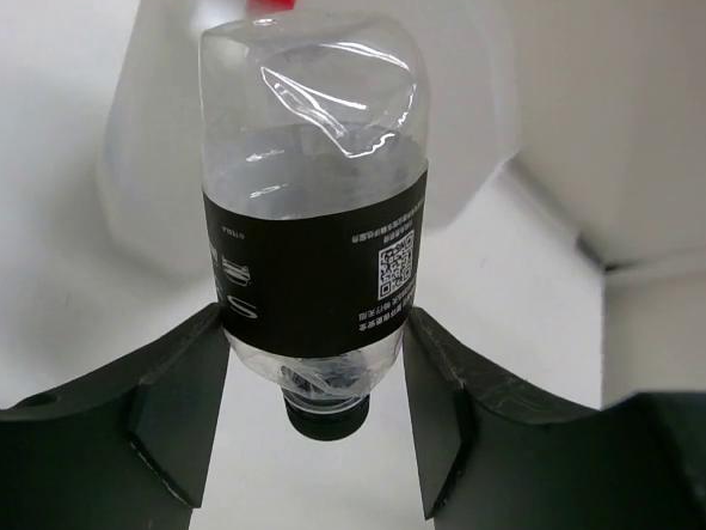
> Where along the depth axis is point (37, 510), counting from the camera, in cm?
6 cm.
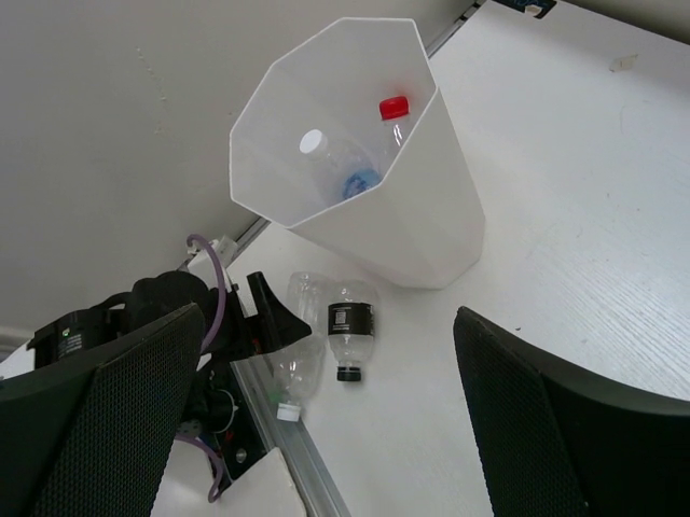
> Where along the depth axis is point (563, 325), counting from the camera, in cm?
48 cm.
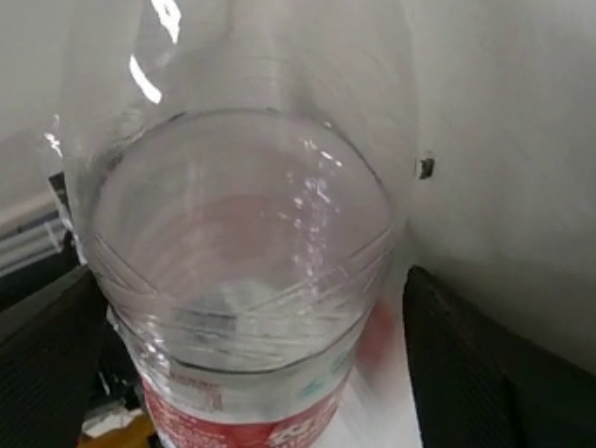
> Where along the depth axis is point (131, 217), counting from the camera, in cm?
12 cm.
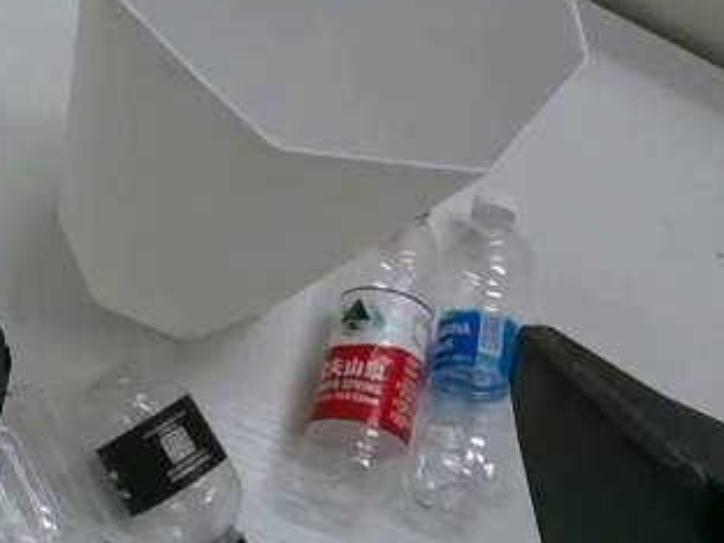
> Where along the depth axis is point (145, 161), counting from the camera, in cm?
38 cm.
